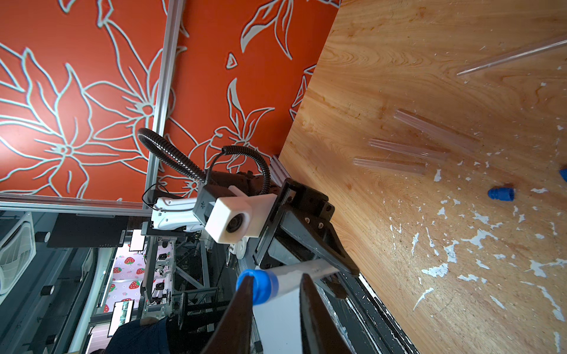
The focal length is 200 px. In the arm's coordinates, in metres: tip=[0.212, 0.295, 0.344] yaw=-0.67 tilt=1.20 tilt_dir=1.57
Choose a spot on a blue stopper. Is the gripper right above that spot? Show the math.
Blue stopper: at (503, 193)
Where the gripper would land: (495, 266)
Offset right in the image ≈ 0.032 m
Offset up in the image ≈ 0.080 m
Image right, in the arm's axes = (cos(yaw), sin(yaw)) = (cos(-0.67), sin(-0.67)) = (0.784, -0.621)
Image up, in the arm's axes = (-sin(yaw), cos(yaw)) = (0.621, 0.784)
Move = offset right × image right + offset up × image up = 0.032 × (0.784, -0.621) + 0.080 × (0.621, 0.784) = (0.075, 0.043) m
Target = tip + move = (0.212, 0.295) + (0.075, 0.043) = (0.287, 0.338) m
Length of the move = √(0.075² + 0.043²) = 0.086 m
Lined up (within 0.02 m)? 0.086 ≥ 0.02, so no
